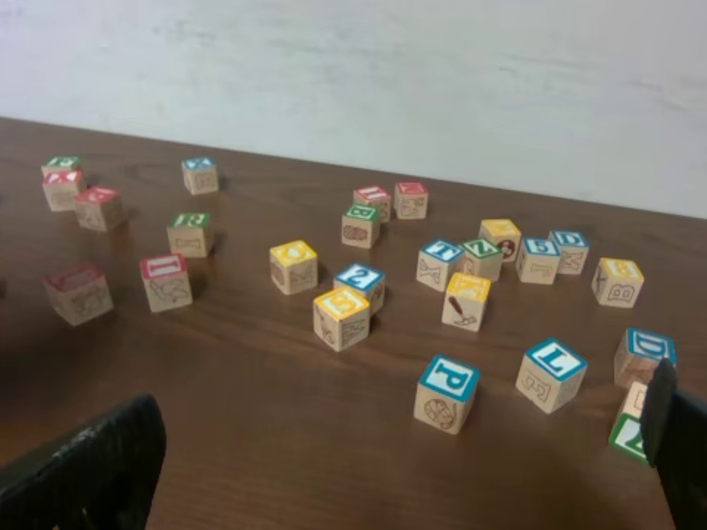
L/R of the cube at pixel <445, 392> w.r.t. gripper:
right
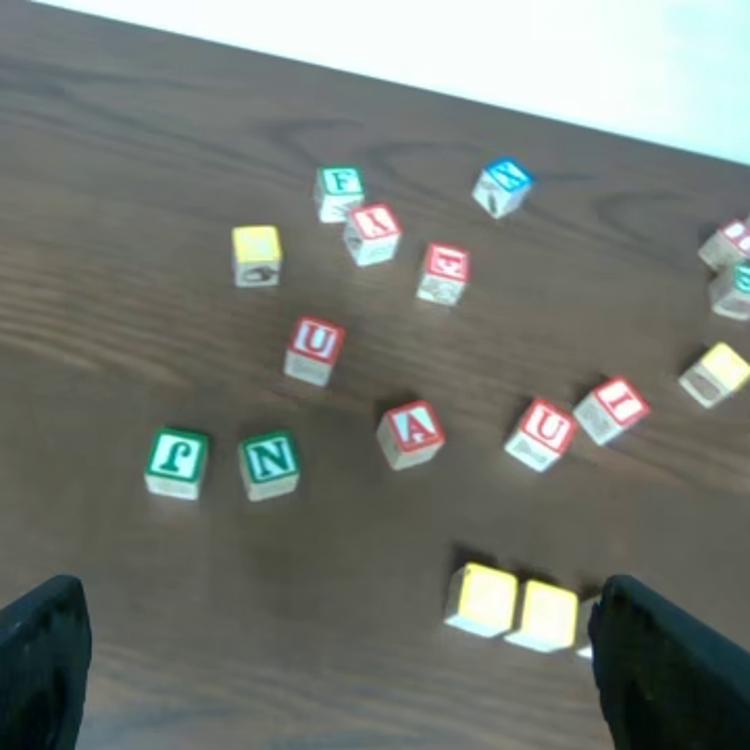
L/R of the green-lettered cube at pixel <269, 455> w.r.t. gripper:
left
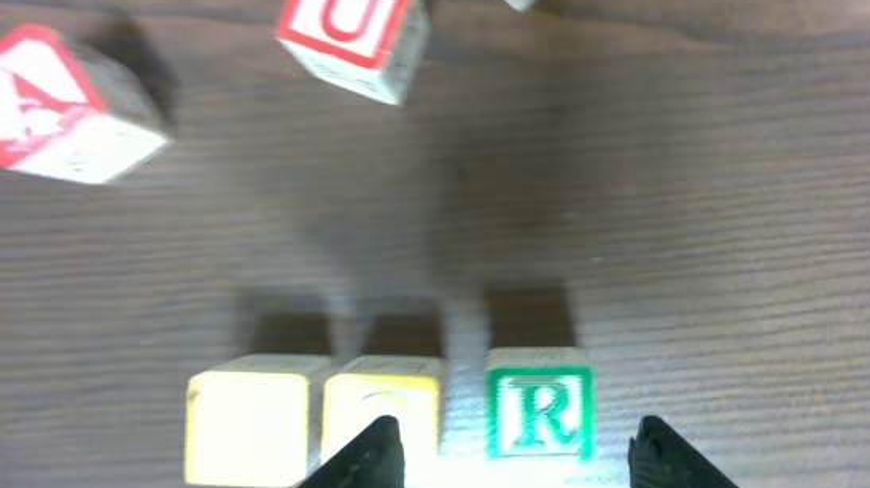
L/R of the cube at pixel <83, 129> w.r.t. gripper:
left
